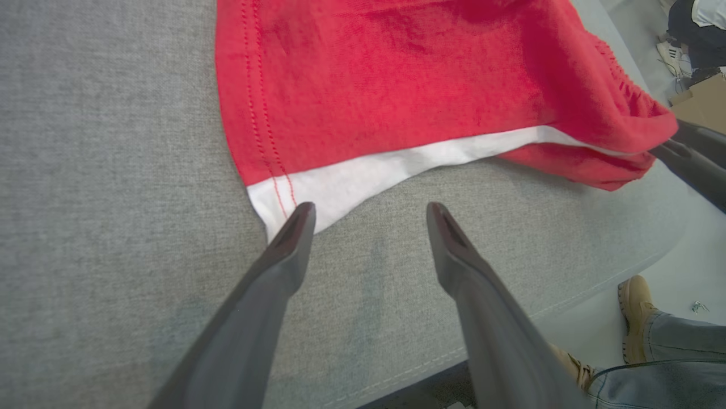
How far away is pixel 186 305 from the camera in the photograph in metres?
0.10

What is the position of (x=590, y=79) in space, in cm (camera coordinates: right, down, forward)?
(10.9, -5.6, 12.7)

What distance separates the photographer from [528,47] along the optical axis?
5.25 inches

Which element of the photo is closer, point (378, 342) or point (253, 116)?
point (253, 116)

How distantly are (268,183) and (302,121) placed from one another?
0.03 m

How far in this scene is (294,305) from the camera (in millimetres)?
118

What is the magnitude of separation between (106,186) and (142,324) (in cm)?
5.1

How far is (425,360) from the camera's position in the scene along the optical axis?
0.15 m

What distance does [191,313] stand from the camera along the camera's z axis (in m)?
0.10

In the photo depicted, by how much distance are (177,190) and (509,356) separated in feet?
0.39

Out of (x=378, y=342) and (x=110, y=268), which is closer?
(x=110, y=268)

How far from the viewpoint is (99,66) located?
101mm

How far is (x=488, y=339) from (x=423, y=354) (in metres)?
0.10

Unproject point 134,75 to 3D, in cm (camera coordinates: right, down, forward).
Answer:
(-9.0, -4.7, 10.5)

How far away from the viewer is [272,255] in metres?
0.08

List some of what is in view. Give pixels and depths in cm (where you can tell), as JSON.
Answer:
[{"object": "garment", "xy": [397, 86], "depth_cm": 12.4}, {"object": "cardboard box", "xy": [703, 102]}]

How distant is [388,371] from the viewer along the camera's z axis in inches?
5.38
